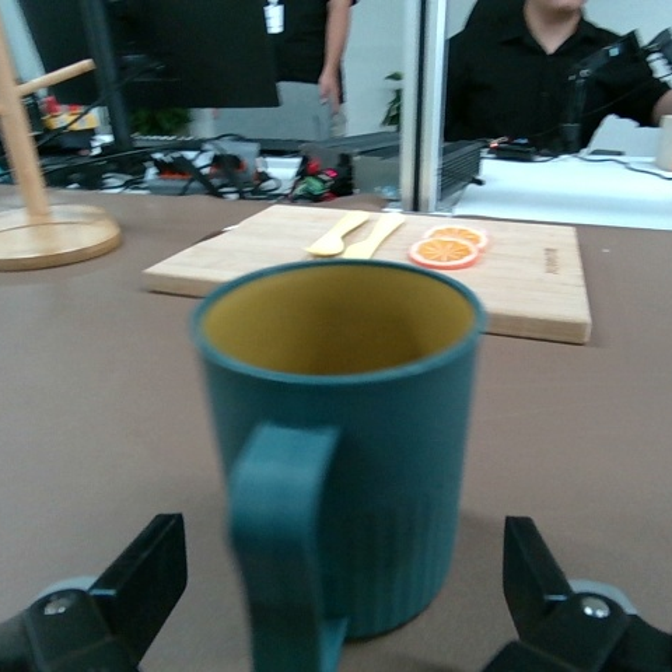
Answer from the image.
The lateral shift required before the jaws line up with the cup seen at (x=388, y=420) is 1.3 cm to the right.
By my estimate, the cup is 12.8 cm from the camera.
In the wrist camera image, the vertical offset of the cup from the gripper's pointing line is 4.7 cm up.
